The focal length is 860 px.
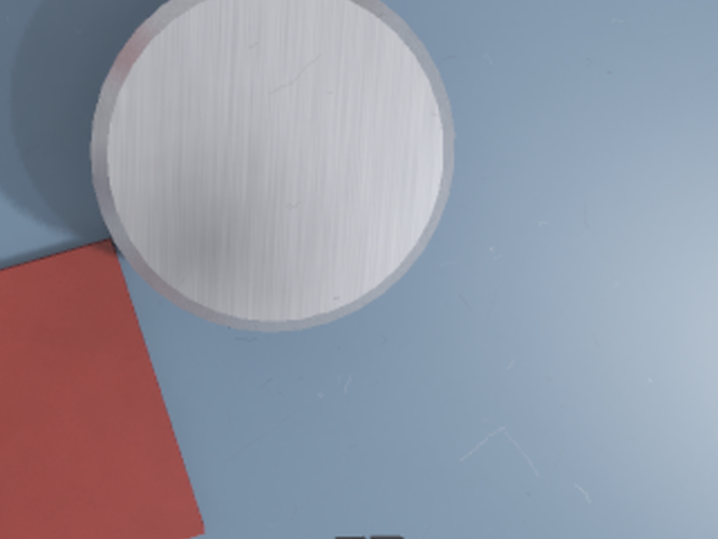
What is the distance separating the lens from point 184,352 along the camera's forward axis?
0.773 ft

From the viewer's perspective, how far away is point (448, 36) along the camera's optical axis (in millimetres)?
229

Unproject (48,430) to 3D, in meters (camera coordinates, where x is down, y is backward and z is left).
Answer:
(0.044, -0.230, 0.085)

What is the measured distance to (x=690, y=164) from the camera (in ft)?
0.83

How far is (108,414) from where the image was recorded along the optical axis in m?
0.23

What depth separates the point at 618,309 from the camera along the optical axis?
26.0 centimetres

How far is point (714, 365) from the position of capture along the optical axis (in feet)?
0.89

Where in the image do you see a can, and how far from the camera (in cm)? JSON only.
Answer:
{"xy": [271, 148], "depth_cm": 19.1}

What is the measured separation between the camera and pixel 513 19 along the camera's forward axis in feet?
0.76

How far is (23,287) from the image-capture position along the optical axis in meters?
0.22
